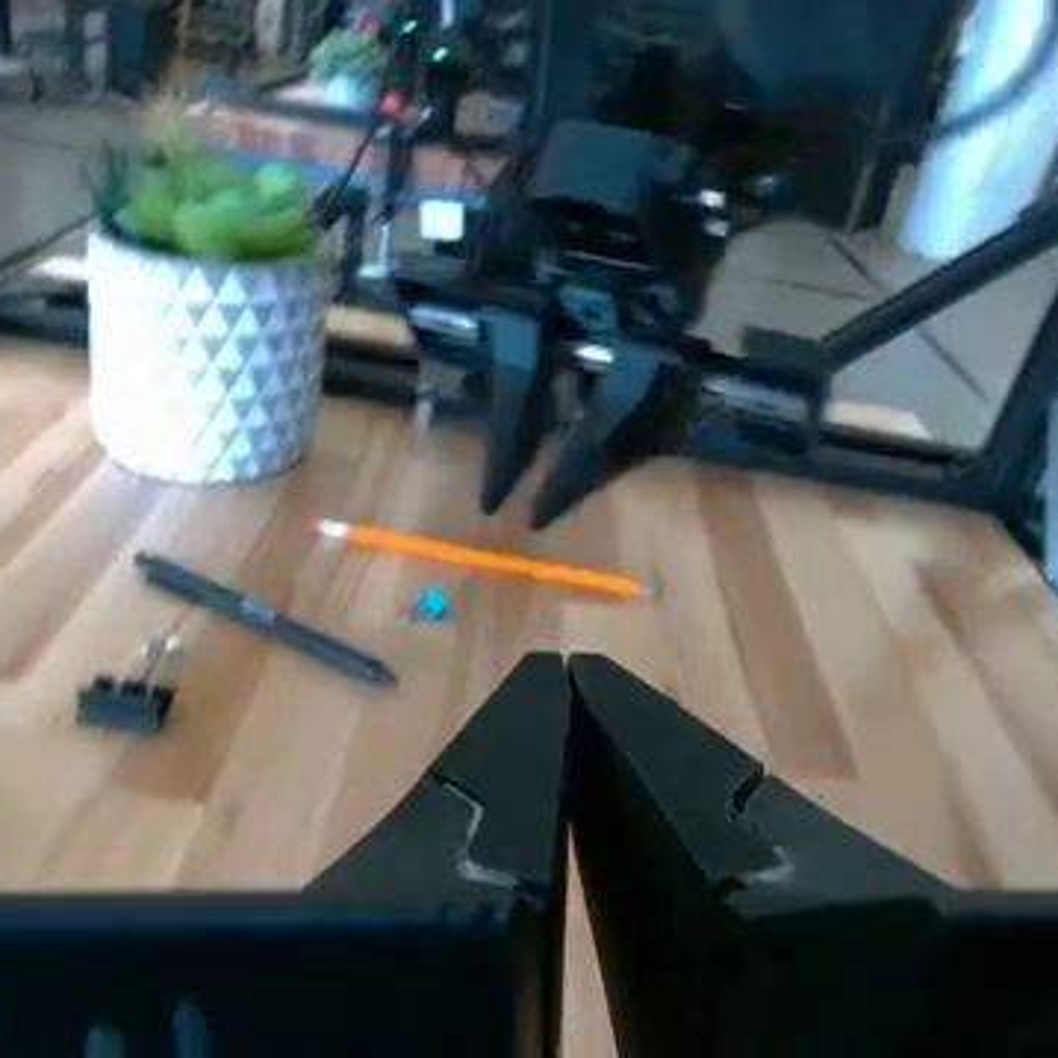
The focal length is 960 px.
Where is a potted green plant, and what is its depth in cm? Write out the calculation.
Location: (210, 272)
Endpoints: (210, 151), (210, 481)
Size in pixels = 481 - 151 = 330 px
Actual size: about 17.7 cm
Distance = focal length * actual size / size in pixels = 960 * 17.7 / 330 = 51.5 cm
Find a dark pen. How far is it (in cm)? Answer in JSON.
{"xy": [166, 573], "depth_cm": 45.5}
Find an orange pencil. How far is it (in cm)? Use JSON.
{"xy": [366, 537], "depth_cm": 52.1}
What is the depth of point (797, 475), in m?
0.687
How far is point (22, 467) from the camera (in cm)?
52.7
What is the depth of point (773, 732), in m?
0.437
